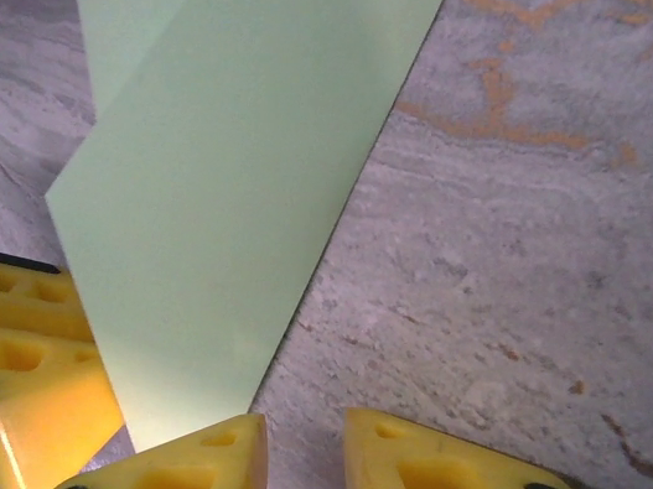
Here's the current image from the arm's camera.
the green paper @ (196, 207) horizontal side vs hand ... left
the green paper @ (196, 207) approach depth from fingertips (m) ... 0.03
